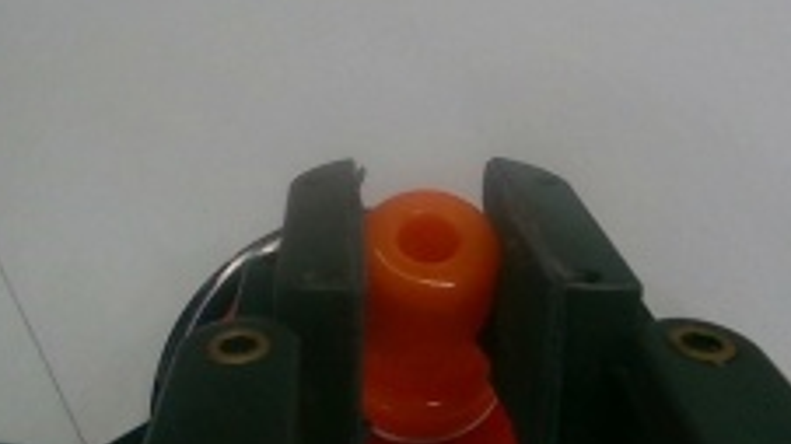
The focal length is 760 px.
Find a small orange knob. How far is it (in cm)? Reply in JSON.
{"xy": [432, 239], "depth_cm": 9.5}
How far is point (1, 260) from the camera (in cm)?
15.0
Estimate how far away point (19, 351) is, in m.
0.137
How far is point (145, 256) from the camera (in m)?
0.149
